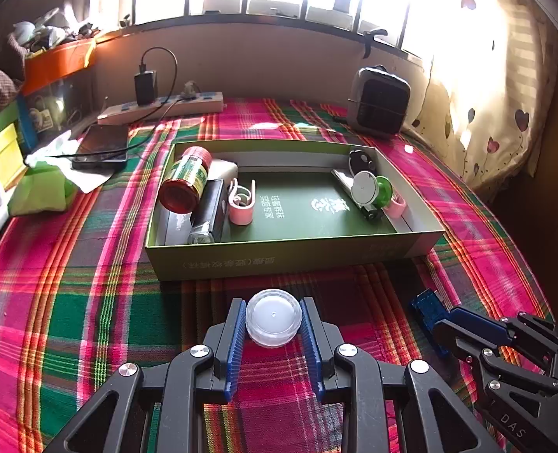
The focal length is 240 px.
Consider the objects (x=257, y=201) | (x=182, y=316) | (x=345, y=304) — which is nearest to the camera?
(x=182, y=316)

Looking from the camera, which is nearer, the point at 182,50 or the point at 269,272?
the point at 269,272

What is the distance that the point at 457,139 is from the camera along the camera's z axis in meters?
0.484

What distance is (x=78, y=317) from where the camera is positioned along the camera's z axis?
115 mm

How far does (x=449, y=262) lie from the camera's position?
20.4cm

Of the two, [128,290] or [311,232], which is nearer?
[128,290]

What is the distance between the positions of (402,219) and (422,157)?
27.2cm

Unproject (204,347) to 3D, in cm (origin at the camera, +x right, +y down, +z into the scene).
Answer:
(-2.7, 4.4, 7.6)

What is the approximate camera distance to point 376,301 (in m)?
0.163

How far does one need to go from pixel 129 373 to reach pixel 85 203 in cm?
22.3

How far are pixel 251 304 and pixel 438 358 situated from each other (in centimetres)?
14.8

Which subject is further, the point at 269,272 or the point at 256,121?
the point at 256,121

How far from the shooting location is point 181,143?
0.739ft

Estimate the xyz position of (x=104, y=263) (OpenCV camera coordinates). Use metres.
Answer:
(-0.139, 0.027, 0.152)

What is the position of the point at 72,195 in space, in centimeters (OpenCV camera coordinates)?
(-22.3, -3.9, 18.6)

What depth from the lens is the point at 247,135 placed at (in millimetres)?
330

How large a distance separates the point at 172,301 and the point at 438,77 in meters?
0.773

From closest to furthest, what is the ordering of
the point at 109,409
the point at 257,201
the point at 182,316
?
the point at 109,409 → the point at 182,316 → the point at 257,201

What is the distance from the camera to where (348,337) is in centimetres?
14.0

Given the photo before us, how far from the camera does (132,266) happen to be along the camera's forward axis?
0.154m

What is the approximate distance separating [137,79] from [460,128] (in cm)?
76.2

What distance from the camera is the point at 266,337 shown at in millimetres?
103

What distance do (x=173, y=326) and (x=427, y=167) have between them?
459 millimetres
